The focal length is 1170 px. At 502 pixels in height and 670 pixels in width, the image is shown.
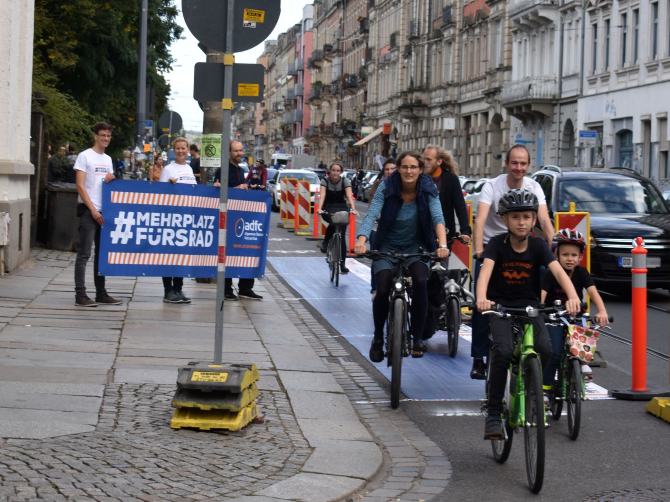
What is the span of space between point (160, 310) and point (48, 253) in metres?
7.12

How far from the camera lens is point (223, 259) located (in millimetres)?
7707

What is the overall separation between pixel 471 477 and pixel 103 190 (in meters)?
7.21

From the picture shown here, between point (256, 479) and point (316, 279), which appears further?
point (316, 279)

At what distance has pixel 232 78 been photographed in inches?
299

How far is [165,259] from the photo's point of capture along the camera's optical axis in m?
13.0

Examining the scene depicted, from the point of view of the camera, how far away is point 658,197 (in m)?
17.6

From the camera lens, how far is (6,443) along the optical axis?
6.32 m

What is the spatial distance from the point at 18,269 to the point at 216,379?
9802 millimetres

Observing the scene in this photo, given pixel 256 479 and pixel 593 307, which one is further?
pixel 593 307

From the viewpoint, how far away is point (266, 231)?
13759mm

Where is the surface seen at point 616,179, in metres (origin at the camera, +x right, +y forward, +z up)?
(4.30, 17.84, 1.10)

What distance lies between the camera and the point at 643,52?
41362 mm

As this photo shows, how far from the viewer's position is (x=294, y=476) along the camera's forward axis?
6162mm

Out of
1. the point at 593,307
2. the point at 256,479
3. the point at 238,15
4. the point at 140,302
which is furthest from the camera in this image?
the point at 140,302

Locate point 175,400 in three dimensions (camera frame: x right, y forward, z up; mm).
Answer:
(-955, 7077, -898)

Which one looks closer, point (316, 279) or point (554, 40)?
point (316, 279)

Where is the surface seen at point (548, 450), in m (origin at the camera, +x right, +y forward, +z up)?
(1.30, 7.13, -1.22)

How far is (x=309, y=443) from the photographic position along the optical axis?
6969 millimetres

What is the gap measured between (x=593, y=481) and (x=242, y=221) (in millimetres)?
7584

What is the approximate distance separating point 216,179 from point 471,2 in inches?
1973

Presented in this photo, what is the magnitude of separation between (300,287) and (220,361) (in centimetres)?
962

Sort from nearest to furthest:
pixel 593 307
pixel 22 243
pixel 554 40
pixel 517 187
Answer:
pixel 517 187 < pixel 593 307 < pixel 22 243 < pixel 554 40
